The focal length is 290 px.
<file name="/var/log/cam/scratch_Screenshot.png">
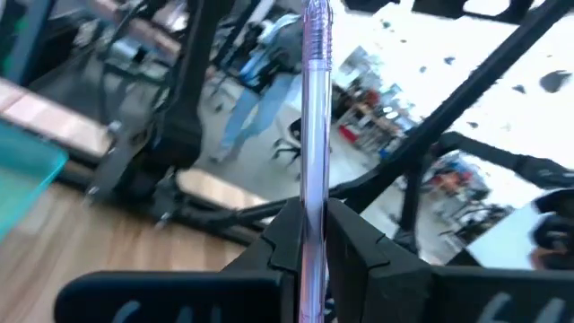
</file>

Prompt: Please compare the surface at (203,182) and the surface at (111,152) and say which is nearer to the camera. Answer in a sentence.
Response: The surface at (111,152) is nearer.

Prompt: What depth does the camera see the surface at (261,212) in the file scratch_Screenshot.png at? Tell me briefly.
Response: Maybe 51.6 cm.

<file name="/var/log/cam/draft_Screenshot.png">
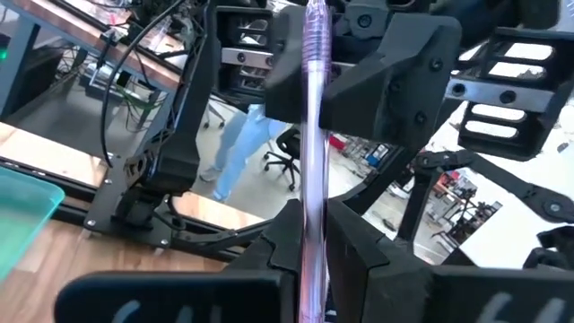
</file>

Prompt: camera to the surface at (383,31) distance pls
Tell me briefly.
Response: Depth: 15.1 cm.

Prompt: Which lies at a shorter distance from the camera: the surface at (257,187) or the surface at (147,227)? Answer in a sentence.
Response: The surface at (147,227) is closer to the camera.

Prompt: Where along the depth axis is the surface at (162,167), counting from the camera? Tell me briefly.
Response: Looks like 40.4 cm.

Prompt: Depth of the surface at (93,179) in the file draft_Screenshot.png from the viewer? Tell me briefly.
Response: Estimated at 49.7 cm.

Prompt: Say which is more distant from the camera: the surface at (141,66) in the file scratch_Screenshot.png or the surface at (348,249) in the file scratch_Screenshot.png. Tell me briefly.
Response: Farther: the surface at (141,66) in the file scratch_Screenshot.png

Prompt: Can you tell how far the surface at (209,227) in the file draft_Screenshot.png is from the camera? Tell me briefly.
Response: 56.2 cm from the camera.

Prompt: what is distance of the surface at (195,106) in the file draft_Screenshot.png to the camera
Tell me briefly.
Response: Roughly 41.3 cm from the viewpoint.

